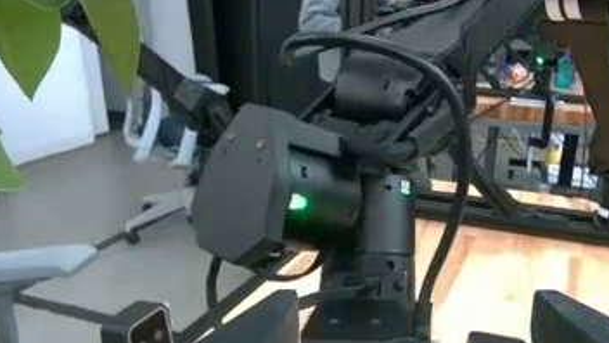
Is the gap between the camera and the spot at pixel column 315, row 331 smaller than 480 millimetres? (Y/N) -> Y
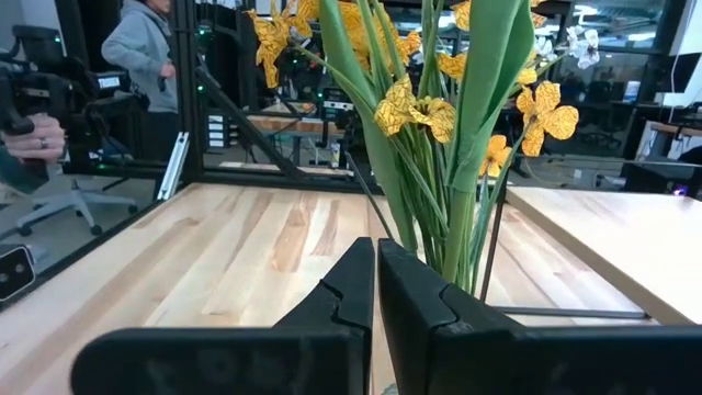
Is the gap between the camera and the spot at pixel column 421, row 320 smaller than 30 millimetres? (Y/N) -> N
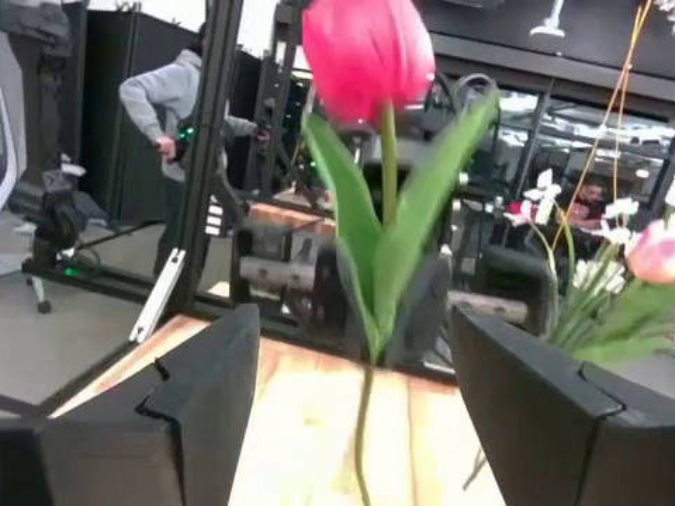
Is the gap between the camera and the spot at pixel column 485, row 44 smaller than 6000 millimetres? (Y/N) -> Y
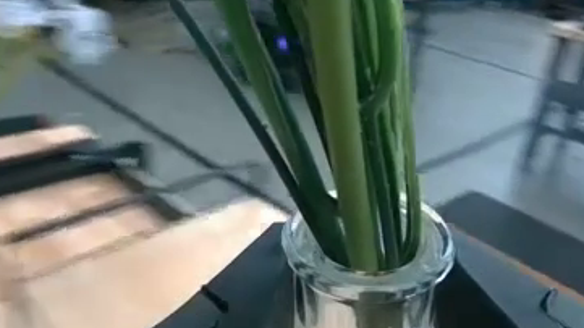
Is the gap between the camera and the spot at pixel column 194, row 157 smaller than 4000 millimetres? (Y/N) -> Y
